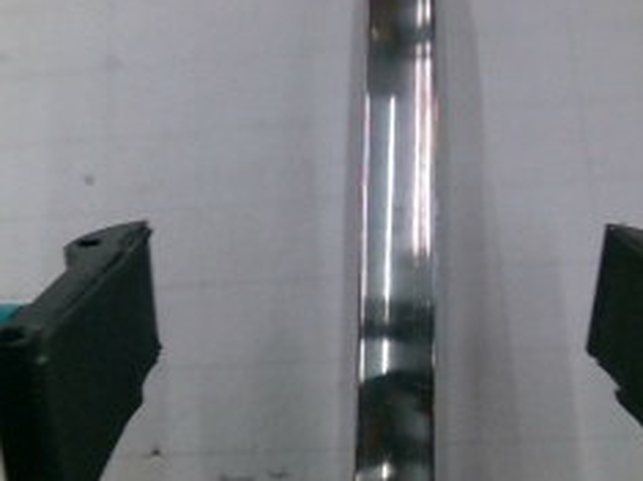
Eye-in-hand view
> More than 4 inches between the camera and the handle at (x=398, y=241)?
Yes.
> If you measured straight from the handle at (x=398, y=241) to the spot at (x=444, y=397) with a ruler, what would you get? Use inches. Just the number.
1.5
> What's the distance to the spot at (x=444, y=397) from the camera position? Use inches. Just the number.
5.4
